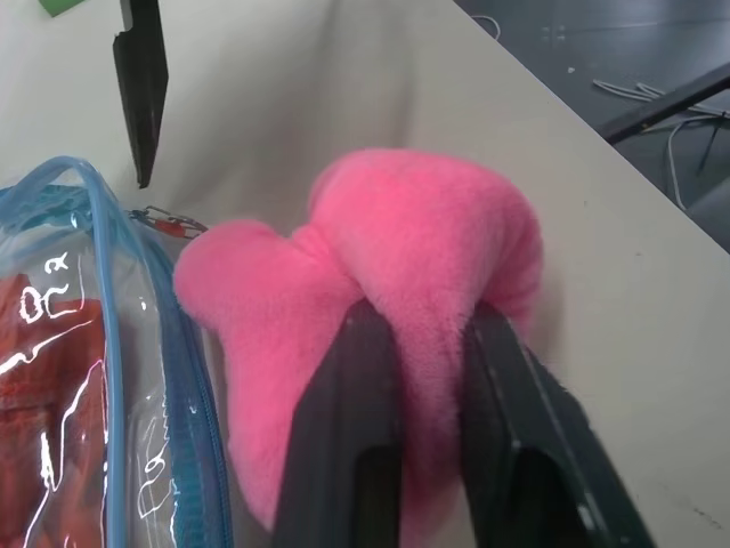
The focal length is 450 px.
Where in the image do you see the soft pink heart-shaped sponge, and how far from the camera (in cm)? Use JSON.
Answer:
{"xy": [376, 263], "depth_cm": 8.1}

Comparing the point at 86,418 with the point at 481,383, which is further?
the point at 86,418

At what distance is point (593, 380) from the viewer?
0.114 metres

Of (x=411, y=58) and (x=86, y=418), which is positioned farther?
(x=411, y=58)

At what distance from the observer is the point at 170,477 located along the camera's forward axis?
0.358ft

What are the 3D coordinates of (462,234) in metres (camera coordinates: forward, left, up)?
(0.078, -0.017, 0.007)

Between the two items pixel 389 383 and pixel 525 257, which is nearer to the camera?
pixel 389 383

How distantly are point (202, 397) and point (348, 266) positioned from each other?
0.066m

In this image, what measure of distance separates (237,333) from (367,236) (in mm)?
36

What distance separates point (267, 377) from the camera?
0.087m

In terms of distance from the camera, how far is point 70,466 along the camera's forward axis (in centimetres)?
13.3

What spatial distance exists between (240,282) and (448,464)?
6.0cm

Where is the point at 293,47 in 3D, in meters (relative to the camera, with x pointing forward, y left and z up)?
(0.245, 0.039, 0.125)

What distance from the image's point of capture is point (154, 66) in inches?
6.59

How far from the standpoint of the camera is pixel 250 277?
0.104m

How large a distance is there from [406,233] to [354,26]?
0.209 meters

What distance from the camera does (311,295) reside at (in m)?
0.092

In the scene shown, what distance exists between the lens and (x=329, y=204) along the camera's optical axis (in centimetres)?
10.3
